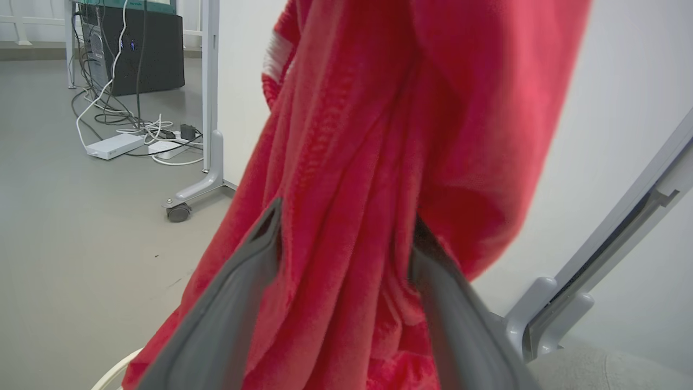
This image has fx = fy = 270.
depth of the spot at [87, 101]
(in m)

1.384

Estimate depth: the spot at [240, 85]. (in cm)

72.9

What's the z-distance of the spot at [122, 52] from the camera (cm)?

144.6

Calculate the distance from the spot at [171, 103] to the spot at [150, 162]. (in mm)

870

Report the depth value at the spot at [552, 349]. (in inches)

24.0

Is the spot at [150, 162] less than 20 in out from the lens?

nope

